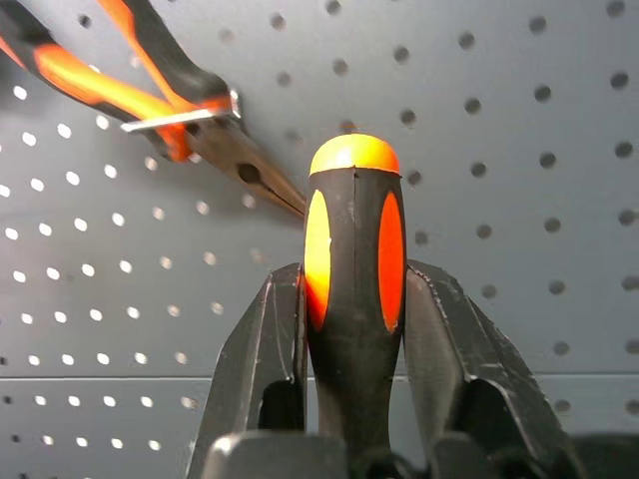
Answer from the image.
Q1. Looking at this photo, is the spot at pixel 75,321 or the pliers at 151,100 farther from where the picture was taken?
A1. the spot at pixel 75,321

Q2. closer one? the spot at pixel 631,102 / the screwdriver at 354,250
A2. the screwdriver at 354,250

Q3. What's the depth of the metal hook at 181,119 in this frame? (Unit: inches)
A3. 5.3 in

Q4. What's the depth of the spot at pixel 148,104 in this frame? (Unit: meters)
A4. 0.136 m

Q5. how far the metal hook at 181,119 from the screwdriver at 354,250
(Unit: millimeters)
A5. 84 mm

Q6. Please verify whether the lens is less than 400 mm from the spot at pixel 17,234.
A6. yes

